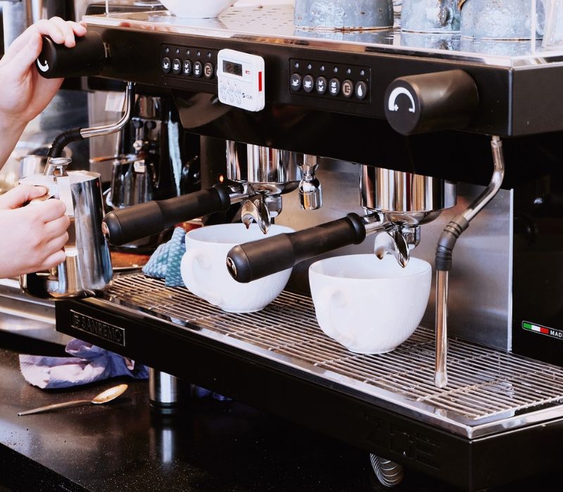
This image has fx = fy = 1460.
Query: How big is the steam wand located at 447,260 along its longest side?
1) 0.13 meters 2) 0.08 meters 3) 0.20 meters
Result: 3)
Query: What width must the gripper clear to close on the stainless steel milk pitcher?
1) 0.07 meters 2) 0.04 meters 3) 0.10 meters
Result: 3)
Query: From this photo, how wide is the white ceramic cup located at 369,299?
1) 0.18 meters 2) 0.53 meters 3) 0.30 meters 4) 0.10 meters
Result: 4)
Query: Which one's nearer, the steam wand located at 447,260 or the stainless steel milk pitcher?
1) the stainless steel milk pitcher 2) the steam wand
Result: 2)
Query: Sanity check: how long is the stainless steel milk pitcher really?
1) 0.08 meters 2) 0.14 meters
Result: 2)
